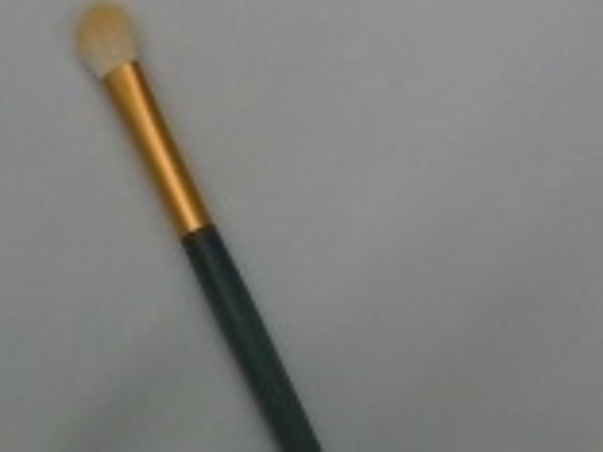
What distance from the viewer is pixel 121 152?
6.59 inches

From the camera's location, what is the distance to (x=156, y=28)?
0.174 metres

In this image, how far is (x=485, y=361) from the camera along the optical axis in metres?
0.174

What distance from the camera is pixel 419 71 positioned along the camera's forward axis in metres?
0.184

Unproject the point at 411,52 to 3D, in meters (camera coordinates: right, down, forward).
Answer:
(0.023, -0.036, 0.185)

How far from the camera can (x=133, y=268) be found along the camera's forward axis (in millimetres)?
163

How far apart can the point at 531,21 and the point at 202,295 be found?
9.4 centimetres

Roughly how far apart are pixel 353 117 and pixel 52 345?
3.03 inches

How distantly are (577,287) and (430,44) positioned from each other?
61 mm

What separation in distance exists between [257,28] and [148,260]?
0.176 feet

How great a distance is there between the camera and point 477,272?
0.178 meters

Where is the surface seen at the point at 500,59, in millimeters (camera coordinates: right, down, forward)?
(42, -35, 189)

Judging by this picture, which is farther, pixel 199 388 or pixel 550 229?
pixel 550 229

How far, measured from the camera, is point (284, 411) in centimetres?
16.1

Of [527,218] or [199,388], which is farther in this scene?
[527,218]

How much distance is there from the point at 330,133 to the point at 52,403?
0.078m

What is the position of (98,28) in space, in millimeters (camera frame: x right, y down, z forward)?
(-41, -39, 170)

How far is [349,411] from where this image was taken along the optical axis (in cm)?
16.6

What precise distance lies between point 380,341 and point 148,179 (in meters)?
0.057

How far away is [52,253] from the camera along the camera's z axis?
6.33 inches
